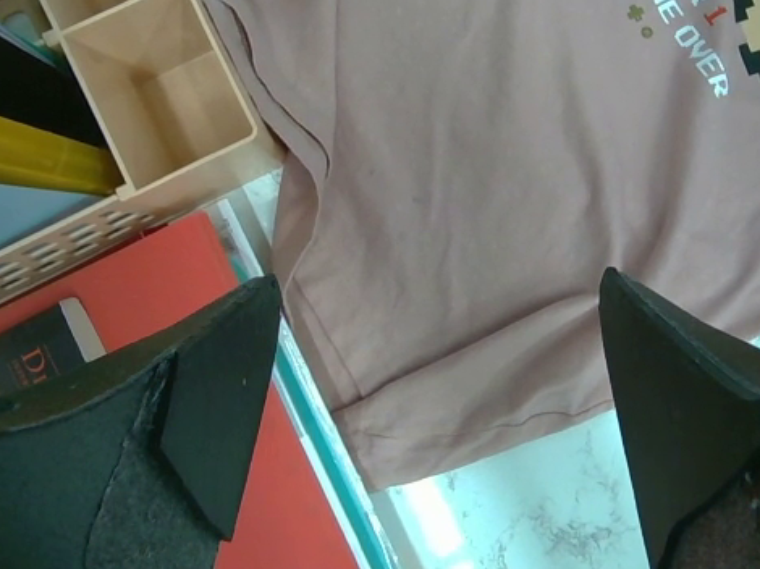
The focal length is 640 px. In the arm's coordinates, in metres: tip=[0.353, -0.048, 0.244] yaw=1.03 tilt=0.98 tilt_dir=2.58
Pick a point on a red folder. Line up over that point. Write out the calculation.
Red folder: at (290, 550)
Where the gripper would land: (433, 279)
Gap right in the image ≈ -0.074 m
Gap up in the image ≈ -0.139 m
Image right, in the arm's axes = (cos(yaw), sin(yaw)) = (cos(1.03), sin(1.03)) = (0.515, 0.857)
Image up, in the arm's axes = (-sin(yaw), cos(yaw)) = (-0.857, 0.515)
Move = gap right * image right + gap up * image up = -0.074 * (0.515, 0.857) + (-0.139) * (-0.857, 0.515) = (0.081, -0.135) m
Target = tip + move = (0.353, -0.048) + (0.081, -0.135) = (0.434, -0.183) m
Distance to move = sqrt(0.081^2 + (-0.135)^2) = 0.157 m
Lined up before the move (within 0.02 m)? 0.157 >= 0.02, so no
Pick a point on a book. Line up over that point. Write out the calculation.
Book: at (49, 345)
Where the gripper would land: (433, 279)
Gap right in the image ≈ -0.197 m
Gap up in the image ≈ -0.032 m
Image right, in the arm's axes = (cos(yaw), sin(yaw)) = (cos(1.03), sin(1.03)) = (0.515, 0.857)
Image up, in the arm's axes = (-sin(yaw), cos(yaw)) = (-0.857, 0.515)
Move = gap right * image right + gap up * image up = -0.197 * (0.515, 0.857) + (-0.032) * (-0.857, 0.515) = (-0.074, -0.185) m
Target = tip + move = (0.353, -0.048) + (-0.074, -0.185) = (0.279, -0.233) m
Distance to move = sqrt((-0.074)^2 + (-0.185)^2) = 0.199 m
Lined up before the move (within 0.02 m)? 0.199 >= 0.02, so no
